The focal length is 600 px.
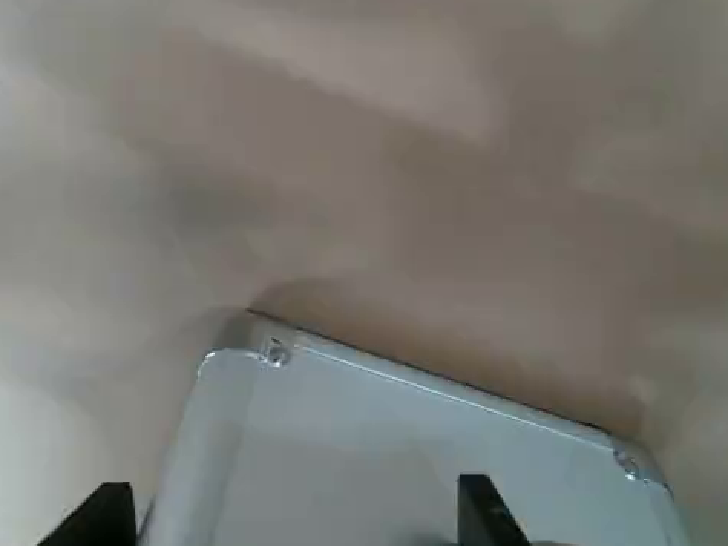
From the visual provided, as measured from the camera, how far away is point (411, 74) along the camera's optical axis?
0.145 metres

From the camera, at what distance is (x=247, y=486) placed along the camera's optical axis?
0.136 m

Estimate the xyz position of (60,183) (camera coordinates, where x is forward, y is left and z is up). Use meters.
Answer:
(0.167, 0.088, 0.026)

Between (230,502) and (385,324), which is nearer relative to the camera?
(230,502)

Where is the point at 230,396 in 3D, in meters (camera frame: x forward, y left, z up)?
(0.153, 0.035, -0.032)

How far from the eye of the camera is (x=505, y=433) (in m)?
0.183

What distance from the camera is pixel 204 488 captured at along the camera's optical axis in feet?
0.430

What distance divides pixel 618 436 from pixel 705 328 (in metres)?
0.051

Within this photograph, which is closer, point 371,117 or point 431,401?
point 371,117

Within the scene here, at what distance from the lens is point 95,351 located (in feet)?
0.674

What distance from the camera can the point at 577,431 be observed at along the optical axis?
7.77 inches

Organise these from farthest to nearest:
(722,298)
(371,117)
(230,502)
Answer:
1. (722,298)
2. (371,117)
3. (230,502)

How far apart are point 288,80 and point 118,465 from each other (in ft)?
0.596

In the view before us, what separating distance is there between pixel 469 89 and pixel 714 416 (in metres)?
0.145

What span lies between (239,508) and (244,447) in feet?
0.052

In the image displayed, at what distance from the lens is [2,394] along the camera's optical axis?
8.74 inches

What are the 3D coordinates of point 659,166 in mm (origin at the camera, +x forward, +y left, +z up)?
(155, -75, 27)

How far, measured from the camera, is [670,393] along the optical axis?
0.200m

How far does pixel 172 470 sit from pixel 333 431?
0.043m

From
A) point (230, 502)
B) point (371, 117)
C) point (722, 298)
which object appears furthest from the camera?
point (722, 298)

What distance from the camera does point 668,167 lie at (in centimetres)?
15.5

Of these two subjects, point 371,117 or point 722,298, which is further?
point 722,298

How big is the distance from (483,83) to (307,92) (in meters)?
0.043
